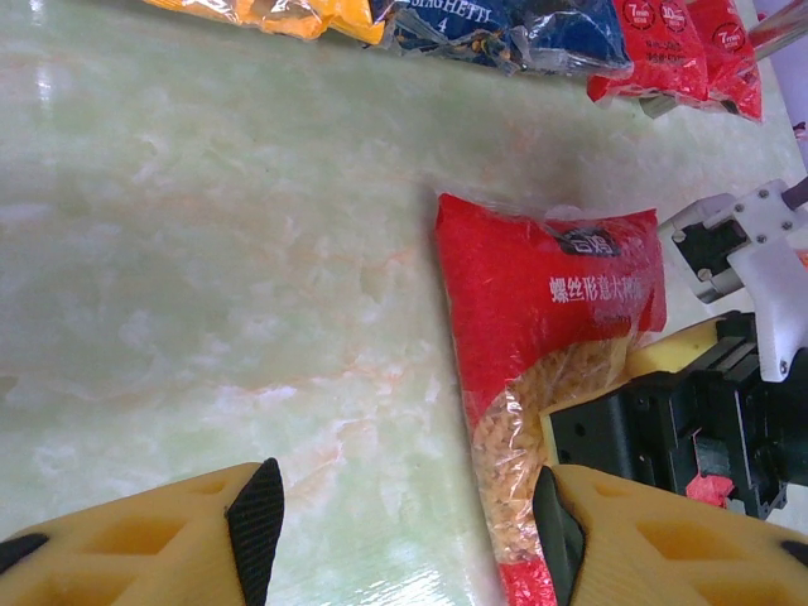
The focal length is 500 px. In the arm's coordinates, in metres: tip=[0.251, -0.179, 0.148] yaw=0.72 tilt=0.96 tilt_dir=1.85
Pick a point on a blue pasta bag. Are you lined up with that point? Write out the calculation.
Blue pasta bag: pixel (564, 37)
Where the gripper would land if it went straight down: (240, 459)
Offset right in the picture ≈ 0.108 m
Offset up in the picture ≈ 0.197 m
Picture right, in the arm's axes = (cos(yaw), sin(yaw)) = (cos(0.72), sin(0.72)) = (0.752, 0.659)
Picture up, in the arm's axes = (-sin(yaw), cos(yaw)) = (-0.659, 0.752)
Move = offset right × picture right + offset up × picture up = 0.108 × (0.752, 0.659) + 0.197 × (-0.659, 0.752) = (-0.049, 0.219) m
Goal = tip + move = (0.251, -0.179) + (-0.049, 0.219) = (0.202, 0.040) m
Length of the move = √((-0.049)² + 0.219²) = 0.224 m
Lined up (within 0.02 m)? 0.224 ≥ 0.02, so no
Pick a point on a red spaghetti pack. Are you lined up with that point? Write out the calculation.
Red spaghetti pack: pixel (551, 296)
Where the gripper would land if it went straight down: (240, 459)
Offset right in the picture ≈ 0.138 m
Offset up in the picture ≈ 0.085 m
Picture right, in the arm's axes = (cos(yaw), sin(yaw)) = (cos(0.72), sin(0.72)) = (0.752, 0.659)
Picture up, in the arm's axes = (-sin(yaw), cos(yaw)) = (-0.659, 0.752)
Move = offset right × picture right + offset up × picture up = 0.138 × (0.752, 0.659) + 0.085 × (-0.659, 0.752) = (0.048, 0.155) m
Goal = tip + move = (0.251, -0.179) + (0.048, 0.155) = (0.299, -0.024) m
Length of the move = √(0.048² + 0.155²) = 0.162 m
Lined up (within 0.02 m)? 0.162 ≥ 0.02, so no
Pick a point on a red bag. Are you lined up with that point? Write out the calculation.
Red bag: pixel (736, 91)
Where the gripper would land if it went straight down: (240, 459)
Offset right in the picture ≈ 0.279 m
Offset up in the picture ≈ 0.244 m
Picture right, in the arm's axes = (cos(yaw), sin(yaw)) = (cos(0.72), sin(0.72)) = (0.752, 0.659)
Picture up, in the arm's axes = (-sin(yaw), cos(yaw)) = (-0.659, 0.752)
Move = offset right × picture right + offset up × picture up = 0.279 × (0.752, 0.659) + 0.244 × (-0.659, 0.752) = (0.049, 0.367) m
Goal = tip + move = (0.251, -0.179) + (0.049, 0.367) = (0.300, 0.188) m
Length of the move = √(0.049² + 0.367²) = 0.370 m
Lined up (within 0.02 m)? 0.370 ≥ 0.02, so no
